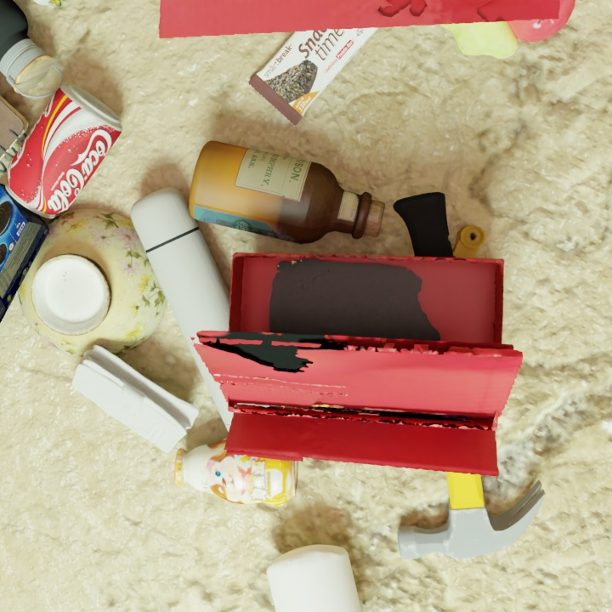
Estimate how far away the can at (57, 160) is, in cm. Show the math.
Edges: (97, 99), (26, 209)
Actual span parallel to the image plane ≈ 11.3 cm
Span in the image = √((97 - 26)² + (209 - 99)²) = 131 px
Focal length ≈ 780 px
Depth = focal length · actual span / span in the image = 780 · 11.3 / 131 = 67.3 cm
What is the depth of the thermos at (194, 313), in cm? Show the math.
Edges: (134, 203), (231, 422)
Actual span parallel to the image plane ≈ 21.1 cm
Span in the image = √((231 - 134)² + (422 - 203)²) = 240 px
Depth = focal length · actual span / span in the image = 780 · 21.1 / 240 = 68.6 cm
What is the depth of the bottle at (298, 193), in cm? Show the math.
Edges: (192, 177), (382, 220)
Actual span parallel to the image plane ≈ 16.2 cm
Span in the image = √((382 - 192)² + (220 - 177)²) = 195 px
Depth = focal length · actual span / span in the image = 780 · 16.2 / 195 = 64.8 cm
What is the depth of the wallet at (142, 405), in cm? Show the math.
Edges: (79, 364), (186, 434)
Actual span parallel to the image plane ≈ 11.7 cm
Span in the image = √((186 - 79)² + (434 - 364)²) = 128 px
Depth = focal length · actual span / span in the image = 780 · 11.7 / 128 = 71.3 cm
